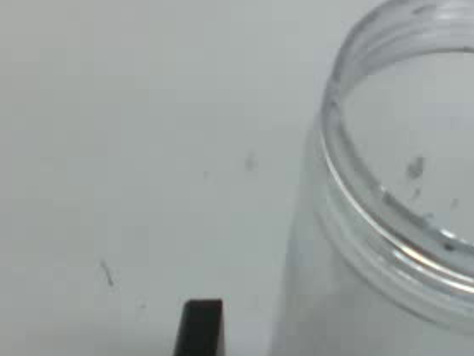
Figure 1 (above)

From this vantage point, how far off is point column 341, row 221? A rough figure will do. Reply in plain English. 16 centimeters, roughly.
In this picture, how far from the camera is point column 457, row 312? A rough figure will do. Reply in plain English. Somewhere near 16 centimeters.
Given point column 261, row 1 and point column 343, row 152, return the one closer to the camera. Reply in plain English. Point column 343, row 152 is closer.
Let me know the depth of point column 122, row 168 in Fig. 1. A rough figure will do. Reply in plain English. Around 38 centimeters.
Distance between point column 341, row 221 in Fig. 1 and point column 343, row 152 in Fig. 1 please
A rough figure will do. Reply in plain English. About 1 centimeter, straight-line.
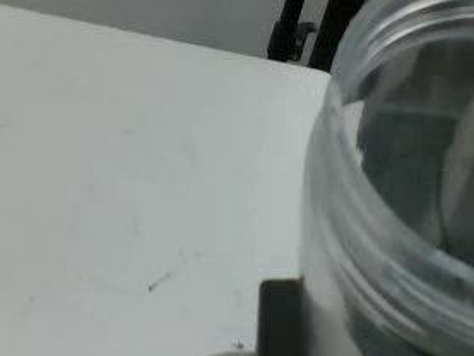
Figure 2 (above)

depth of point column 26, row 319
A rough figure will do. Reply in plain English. The depth is 64 centimeters.
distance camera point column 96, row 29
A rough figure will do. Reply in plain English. About 85 centimeters from the camera.
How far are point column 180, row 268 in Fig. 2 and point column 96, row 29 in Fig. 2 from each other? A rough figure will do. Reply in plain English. It comes to 25 centimeters.
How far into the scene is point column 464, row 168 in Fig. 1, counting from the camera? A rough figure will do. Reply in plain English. I'd estimate 19 centimeters.
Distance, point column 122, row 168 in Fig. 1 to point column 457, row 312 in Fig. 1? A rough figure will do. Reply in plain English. approx 23 centimeters
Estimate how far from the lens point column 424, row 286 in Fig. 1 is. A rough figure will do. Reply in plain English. I'd say 15 centimeters.
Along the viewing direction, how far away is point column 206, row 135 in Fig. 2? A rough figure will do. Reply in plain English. Depth: 79 centimeters.
